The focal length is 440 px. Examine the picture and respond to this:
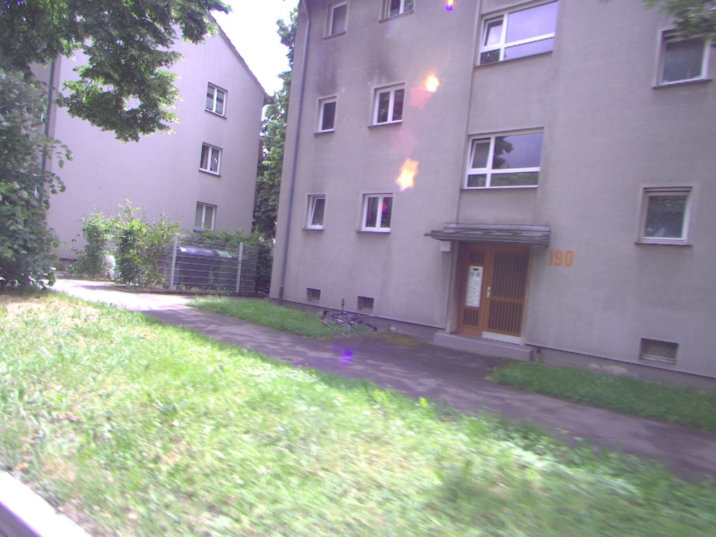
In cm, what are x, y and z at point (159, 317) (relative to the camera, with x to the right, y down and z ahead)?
(-414, 97, 919)

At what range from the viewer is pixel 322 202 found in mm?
13725

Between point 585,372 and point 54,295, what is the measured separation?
10.6 metres

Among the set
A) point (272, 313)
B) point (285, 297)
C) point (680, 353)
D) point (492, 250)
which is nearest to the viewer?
point (680, 353)

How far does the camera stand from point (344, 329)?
10.2 m

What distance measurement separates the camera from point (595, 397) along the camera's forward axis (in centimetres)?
603

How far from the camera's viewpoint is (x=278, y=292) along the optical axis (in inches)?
541

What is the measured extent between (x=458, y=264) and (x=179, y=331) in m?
6.28

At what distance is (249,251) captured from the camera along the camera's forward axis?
1579 cm

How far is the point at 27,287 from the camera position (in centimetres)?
962

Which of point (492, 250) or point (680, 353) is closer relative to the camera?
point (680, 353)

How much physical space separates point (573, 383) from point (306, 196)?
29.2 ft

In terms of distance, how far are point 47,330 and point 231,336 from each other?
2.94 m

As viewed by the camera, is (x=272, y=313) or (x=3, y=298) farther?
(x=272, y=313)

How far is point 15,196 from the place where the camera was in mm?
8744

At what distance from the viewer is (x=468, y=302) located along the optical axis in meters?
10.5

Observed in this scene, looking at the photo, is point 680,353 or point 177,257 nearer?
point 680,353

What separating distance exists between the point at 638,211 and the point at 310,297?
8.43m

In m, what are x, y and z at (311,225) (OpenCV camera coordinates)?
(-1.40, -1.24, 13.32)

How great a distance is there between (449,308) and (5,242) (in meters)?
9.29

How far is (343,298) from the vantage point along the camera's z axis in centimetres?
1216

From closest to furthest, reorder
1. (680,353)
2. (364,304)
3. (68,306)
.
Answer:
(680,353)
(68,306)
(364,304)

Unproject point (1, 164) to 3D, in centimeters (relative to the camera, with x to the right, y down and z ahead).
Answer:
(-690, -194, 859)
